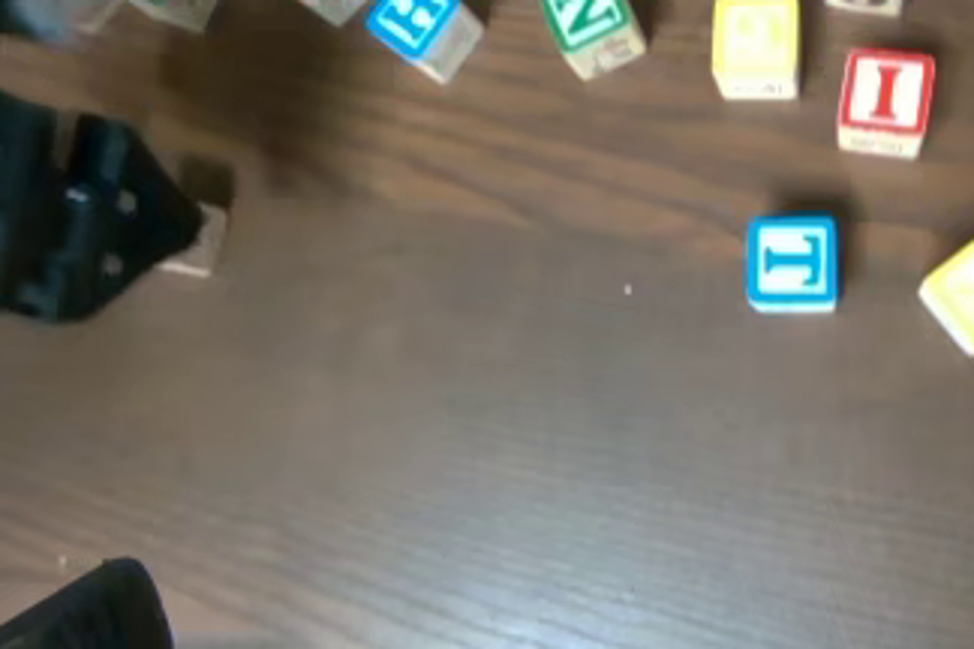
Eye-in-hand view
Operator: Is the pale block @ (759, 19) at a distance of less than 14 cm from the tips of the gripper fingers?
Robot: no
